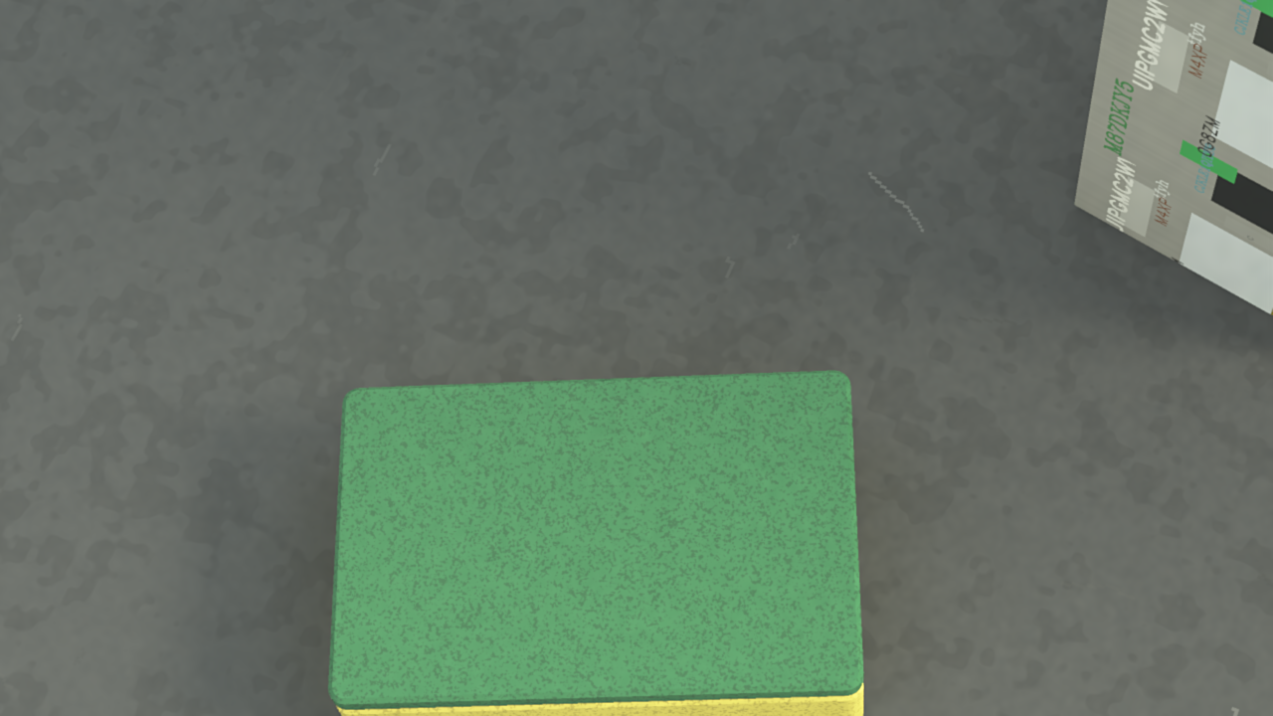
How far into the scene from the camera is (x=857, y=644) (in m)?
0.514

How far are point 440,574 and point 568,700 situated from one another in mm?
39

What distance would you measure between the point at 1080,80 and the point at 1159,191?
0.177 ft

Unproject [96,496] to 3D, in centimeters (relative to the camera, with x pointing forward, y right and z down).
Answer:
(57.5, -12.3, 3.2)

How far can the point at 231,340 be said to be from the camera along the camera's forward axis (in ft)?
1.932

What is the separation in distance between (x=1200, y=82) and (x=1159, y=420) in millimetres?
87

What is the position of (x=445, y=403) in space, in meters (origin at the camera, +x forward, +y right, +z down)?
(0.545, -0.041, 0.010)

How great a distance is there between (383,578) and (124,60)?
0.560ft

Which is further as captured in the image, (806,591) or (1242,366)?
(1242,366)

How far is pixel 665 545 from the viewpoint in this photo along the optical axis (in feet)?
1.728

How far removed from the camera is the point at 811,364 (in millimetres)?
575

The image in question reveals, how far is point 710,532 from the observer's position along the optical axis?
52.7 centimetres

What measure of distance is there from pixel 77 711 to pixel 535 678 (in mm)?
109

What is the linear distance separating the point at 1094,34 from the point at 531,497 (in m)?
0.185

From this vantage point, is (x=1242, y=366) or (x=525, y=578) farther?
(x=1242, y=366)

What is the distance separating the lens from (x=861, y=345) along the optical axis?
0.576m

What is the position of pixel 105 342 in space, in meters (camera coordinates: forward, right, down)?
(0.591, -0.125, -0.004)

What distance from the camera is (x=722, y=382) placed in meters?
0.542

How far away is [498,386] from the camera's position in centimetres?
54.5

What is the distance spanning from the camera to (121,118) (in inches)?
24.30

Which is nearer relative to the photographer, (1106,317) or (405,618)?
(405,618)
